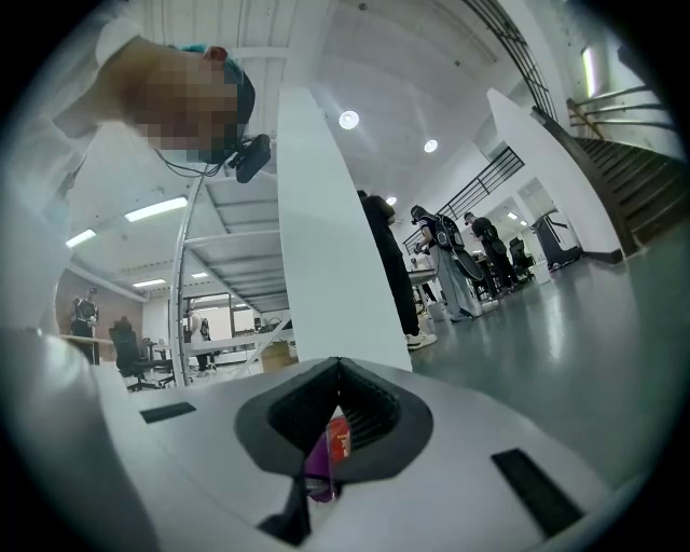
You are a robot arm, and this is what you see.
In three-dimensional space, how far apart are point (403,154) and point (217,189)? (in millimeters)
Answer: ~5934 mm
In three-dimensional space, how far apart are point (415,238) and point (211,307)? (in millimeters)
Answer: ~8670 mm
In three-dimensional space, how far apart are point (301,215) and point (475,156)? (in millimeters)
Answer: ~6496 mm
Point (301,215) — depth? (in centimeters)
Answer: About 42.0 cm from the camera.
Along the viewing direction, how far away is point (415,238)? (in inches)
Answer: Looks like 268.1 in.
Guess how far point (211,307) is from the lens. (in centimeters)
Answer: Depth: 489.9 cm.
